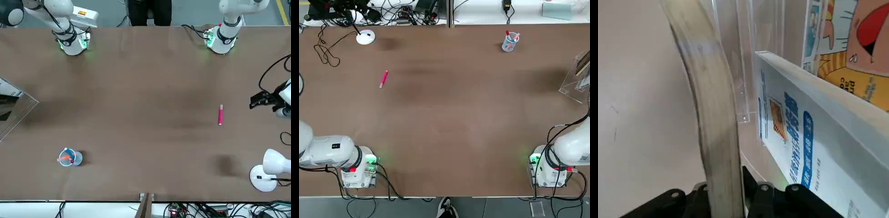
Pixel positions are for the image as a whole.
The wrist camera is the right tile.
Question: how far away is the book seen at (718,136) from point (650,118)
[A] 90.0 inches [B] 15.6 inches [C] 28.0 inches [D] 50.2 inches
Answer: [B]

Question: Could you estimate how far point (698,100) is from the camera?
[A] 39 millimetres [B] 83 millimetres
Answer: [B]

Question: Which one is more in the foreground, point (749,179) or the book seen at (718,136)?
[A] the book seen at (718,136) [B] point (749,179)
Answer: [A]

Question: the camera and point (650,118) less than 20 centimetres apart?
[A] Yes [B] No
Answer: [B]

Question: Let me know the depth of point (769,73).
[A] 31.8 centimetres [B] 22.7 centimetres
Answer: [B]

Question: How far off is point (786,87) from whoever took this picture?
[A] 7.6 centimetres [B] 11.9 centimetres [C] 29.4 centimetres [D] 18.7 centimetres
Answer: [D]

